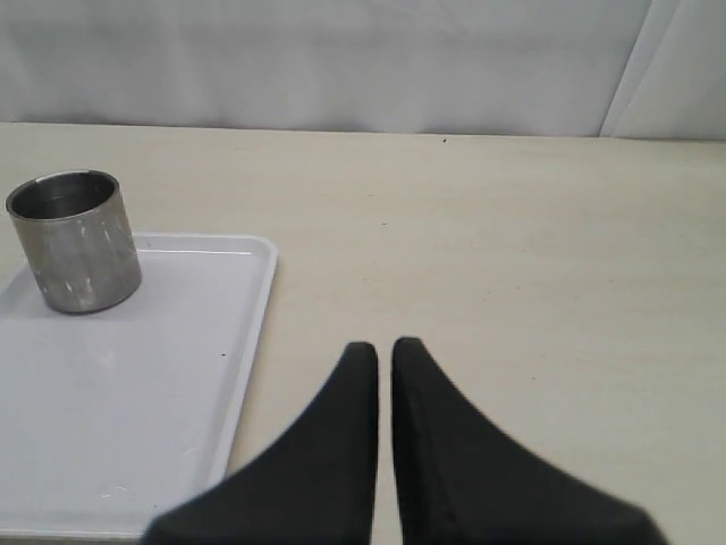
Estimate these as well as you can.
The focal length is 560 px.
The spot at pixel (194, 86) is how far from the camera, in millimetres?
665mm.
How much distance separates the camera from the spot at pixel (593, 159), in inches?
25.7in.
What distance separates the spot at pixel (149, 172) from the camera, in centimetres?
58.5cm.
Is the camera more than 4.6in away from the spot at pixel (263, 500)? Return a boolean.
False
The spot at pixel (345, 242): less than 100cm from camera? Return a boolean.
True
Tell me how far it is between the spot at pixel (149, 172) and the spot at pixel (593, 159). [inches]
19.5in.
